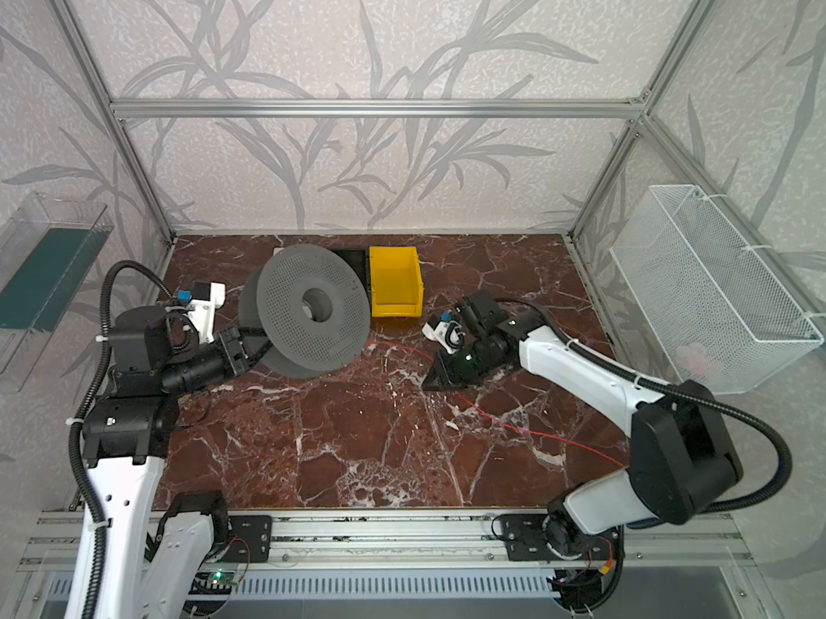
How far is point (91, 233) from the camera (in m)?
0.730
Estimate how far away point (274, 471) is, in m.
0.831
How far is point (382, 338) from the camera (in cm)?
102.1
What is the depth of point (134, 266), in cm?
57.0
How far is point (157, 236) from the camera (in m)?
1.240
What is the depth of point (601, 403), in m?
0.513
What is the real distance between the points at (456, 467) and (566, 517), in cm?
21.8
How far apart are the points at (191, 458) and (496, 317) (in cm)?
64.4
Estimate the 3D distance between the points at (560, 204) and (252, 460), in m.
1.032
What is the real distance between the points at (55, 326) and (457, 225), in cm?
101.0
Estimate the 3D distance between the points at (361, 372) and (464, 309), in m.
0.326
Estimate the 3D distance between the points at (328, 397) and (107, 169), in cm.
72.6
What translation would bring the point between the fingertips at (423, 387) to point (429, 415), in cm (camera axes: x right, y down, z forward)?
2.3, 7.6, 6.6
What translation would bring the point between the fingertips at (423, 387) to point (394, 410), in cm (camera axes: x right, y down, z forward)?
-4.9, 6.7, 7.0
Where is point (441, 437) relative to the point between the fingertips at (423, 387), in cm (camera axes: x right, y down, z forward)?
4.3, 11.1, 3.7
